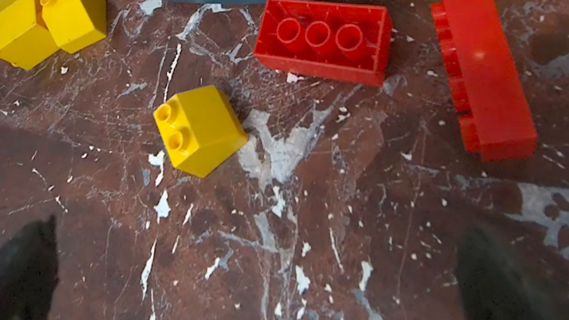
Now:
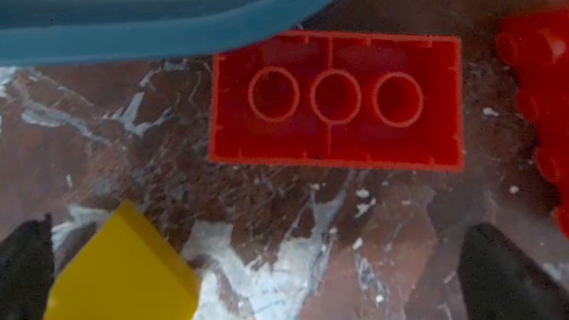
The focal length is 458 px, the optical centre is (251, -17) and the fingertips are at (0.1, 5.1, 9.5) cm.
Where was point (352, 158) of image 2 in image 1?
[323, 66]
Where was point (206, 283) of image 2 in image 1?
[250, 141]
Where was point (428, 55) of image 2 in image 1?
[368, 16]
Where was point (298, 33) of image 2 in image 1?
[304, 1]
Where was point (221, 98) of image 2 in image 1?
[265, 30]
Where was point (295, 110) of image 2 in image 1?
[296, 38]
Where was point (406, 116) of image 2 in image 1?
[351, 45]
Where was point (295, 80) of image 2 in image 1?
[299, 24]
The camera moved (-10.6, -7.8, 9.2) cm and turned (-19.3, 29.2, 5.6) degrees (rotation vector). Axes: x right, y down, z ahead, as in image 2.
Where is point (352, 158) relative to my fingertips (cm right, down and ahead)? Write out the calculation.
Same point in image 1: (323, 66)
Lens distortion: small
Corrected for the turn = (323, 66) rotated by (19.3, -29.2, -5.6) degrees = (80, -88)
Disparity in x = 80 - 352 = -272 px
Pixels from centre = 80 - 251 = -171 px
Depth = (focal length × move right - pixels from centre × move ahead) / disparity = (458 × (-10.6) - (-171) × 9.2) / (-272) = (-4854.8 - (-1573.2)) / (-272) = -3281.6 / (-272) = 12.1 cm
Right of the camera ≈ 2.7 cm
Down from the camera ≈ 4.3 cm
Offset = (right, down, depth) - fingertips = (2.7, 4.3, 12.1) - (0.1, 5.1, 9.5) = (2.6, -0.8, 2.6) cm
Between the fingers? no
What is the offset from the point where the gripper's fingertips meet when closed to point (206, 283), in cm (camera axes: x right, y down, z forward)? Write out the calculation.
Same point in image 1: (250, 141)
Lens distortion: small
Corrected for the turn = (250, 141) rotated by (19.3, -29.2, -5.6) degrees = (10, -1)
Disparity in y = -1 - 283 = -284 px
Pixels from centre = -1 - (-17) = 16 px
Depth = (focal length × move down - pixels from centre × move ahead) / disparity = (458 × (-7.8) - 16 × 9.2) / (-284) = (-3572.4 - 147.2) / (-284) = -3719.6 / (-284) = 13.1 cm
Right of the camera ≈ -1.3 cm
Down from the camera ≈ 8.0 cm
Offset = (right, down, depth) - fingertips = (-1.3, 8.0, 13.1) - (0.1, 5.1, 9.5) = (-1.4, 2.9, 3.6) cm
Between the fingers? no
